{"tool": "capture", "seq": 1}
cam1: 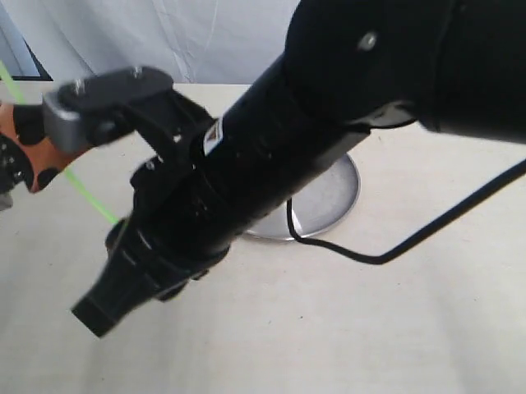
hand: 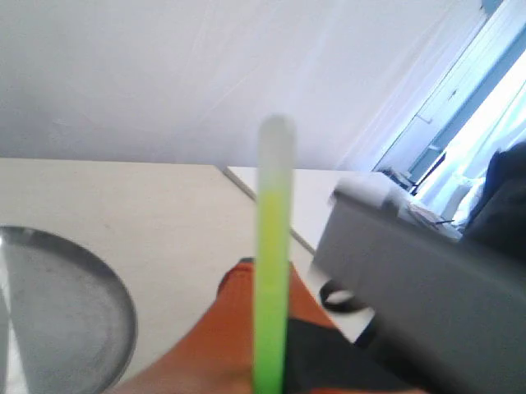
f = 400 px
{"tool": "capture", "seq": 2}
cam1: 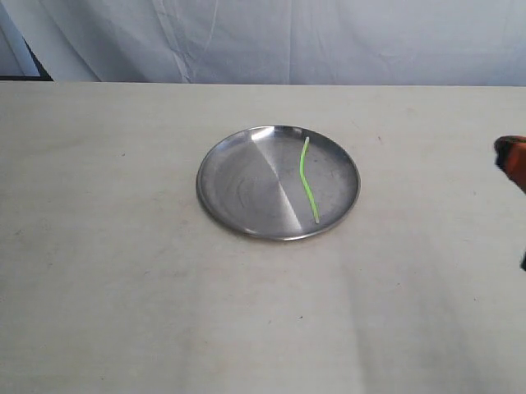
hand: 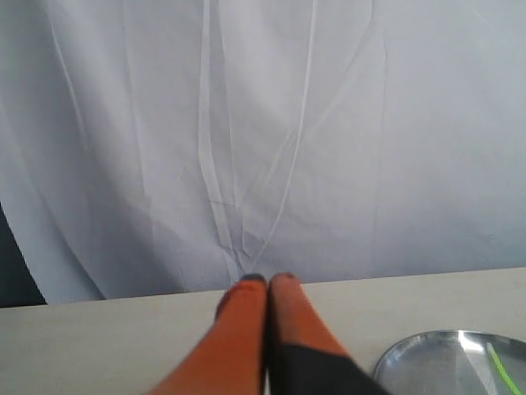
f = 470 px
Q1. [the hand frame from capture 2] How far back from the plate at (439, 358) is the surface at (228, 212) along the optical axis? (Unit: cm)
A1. 22.8

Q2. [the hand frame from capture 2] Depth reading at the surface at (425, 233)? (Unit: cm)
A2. 81.0

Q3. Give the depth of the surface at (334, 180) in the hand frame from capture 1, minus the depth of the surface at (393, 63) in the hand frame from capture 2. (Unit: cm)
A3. 94.5

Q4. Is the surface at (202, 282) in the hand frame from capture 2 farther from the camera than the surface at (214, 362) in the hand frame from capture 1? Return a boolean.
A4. True

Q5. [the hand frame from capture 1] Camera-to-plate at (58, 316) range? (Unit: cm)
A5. 42.6

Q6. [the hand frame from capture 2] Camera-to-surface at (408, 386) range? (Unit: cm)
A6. 48.8

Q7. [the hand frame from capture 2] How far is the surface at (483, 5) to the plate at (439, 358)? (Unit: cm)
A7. 49.4

